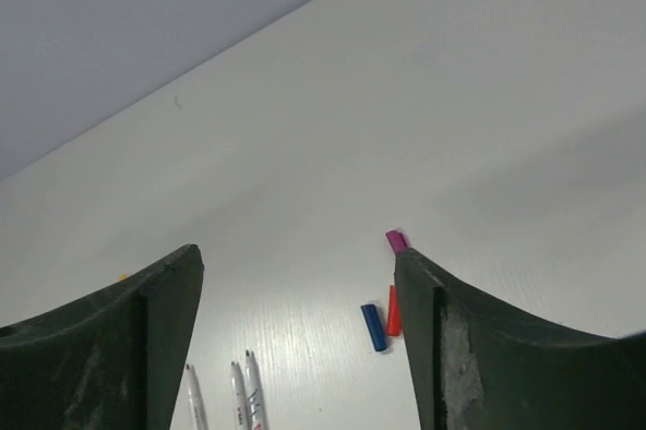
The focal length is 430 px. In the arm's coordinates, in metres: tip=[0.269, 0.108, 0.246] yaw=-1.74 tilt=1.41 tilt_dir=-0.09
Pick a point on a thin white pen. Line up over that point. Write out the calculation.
Thin white pen: at (254, 390)
Spot straight below the gripper: (453, 357)
Gap right in the picture ≈ -0.178 m
Gap up in the picture ≈ -0.016 m
Picture right, in the arm's axes = (cos(yaw), sin(yaw)) = (cos(-1.74), sin(-1.74)) = (-0.168, -0.986)
Picture up, in the arm's axes = (-sin(yaw), cos(yaw)) = (0.986, -0.168)
Move = gap right * picture right + gap up * picture up = -0.178 * (-0.168, -0.986) + (-0.016) * (0.986, -0.168) = (0.014, 0.178) m
Target = tip + move = (0.269, 0.108) + (0.014, 0.178) = (0.283, 0.286) m
Distance to move = sqrt(0.014^2 + 0.178^2) = 0.179 m
Lined up already (within 0.02 m)? 0.179 >= 0.02, so no
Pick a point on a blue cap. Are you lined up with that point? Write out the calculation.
Blue cap: at (370, 313)
Spot straight below the gripper: (453, 357)
Gap right in the picture ≈ -0.061 m
Gap up in the picture ≈ 0.038 m
Picture right, in the arm's axes = (cos(yaw), sin(yaw)) = (cos(-1.74), sin(-1.74)) = (-0.168, -0.986)
Picture up, in the arm's axes = (-sin(yaw), cos(yaw)) = (0.986, -0.168)
Move = gap right * picture right + gap up * picture up = -0.061 * (-0.168, -0.986) + 0.038 * (0.986, -0.168) = (0.048, 0.054) m
Target = tip + move = (0.269, 0.108) + (0.048, 0.054) = (0.317, 0.162) m
Distance to move = sqrt(0.048^2 + 0.054^2) = 0.072 m
Lined up (within 0.02 m)? 0.072 >= 0.02, so no
